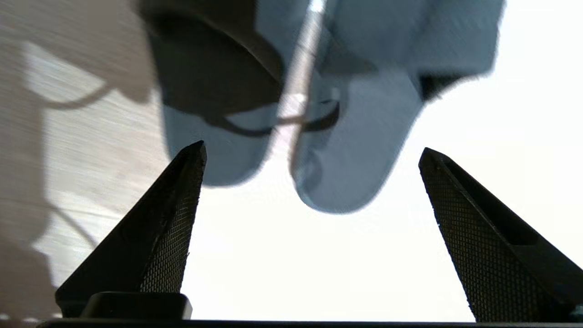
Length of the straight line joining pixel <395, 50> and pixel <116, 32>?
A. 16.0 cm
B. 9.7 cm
A.
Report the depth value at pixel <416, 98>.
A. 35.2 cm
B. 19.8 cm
B.
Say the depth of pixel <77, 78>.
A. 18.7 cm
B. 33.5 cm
A.
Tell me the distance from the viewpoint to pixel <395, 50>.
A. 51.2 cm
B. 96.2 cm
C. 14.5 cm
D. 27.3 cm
C.
